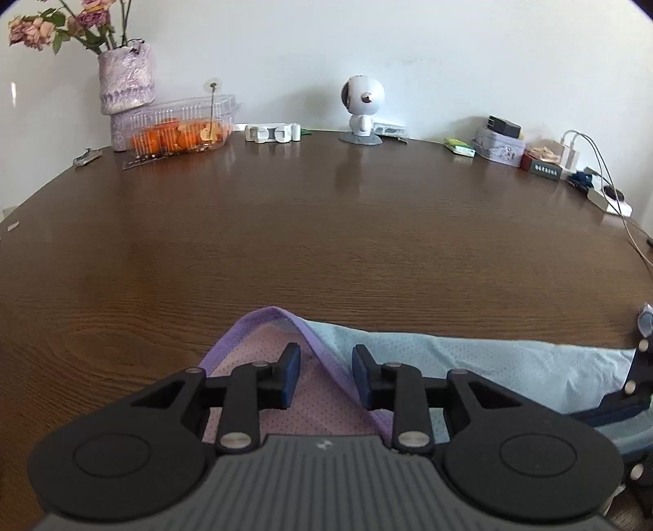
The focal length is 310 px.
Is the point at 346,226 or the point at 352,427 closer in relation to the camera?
the point at 352,427

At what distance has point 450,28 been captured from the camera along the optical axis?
45.4 cm

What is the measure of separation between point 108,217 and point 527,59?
875mm

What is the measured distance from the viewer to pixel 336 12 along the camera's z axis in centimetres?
45.3

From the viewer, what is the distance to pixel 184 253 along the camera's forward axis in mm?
250

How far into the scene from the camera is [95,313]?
187mm

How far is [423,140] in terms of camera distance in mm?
626

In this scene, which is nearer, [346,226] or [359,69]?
[346,226]

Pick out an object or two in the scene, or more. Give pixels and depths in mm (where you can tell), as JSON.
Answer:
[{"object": "light blue garment", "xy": [469, 368]}, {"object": "brown table", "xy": [306, 245], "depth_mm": 267}]

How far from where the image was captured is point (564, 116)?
20.88 inches

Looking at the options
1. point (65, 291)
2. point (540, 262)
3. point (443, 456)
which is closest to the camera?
point (443, 456)

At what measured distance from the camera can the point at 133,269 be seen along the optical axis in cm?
23.0

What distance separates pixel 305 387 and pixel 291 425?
0.070 ft

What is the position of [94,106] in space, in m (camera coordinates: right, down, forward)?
(-0.605, -0.438, 0.532)

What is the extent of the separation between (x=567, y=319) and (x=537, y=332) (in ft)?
0.164

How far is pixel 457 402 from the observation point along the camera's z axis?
0.076 m

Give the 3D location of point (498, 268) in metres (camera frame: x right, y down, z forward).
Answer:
(0.165, -0.006, 0.258)

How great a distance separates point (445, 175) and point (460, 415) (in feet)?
1.469
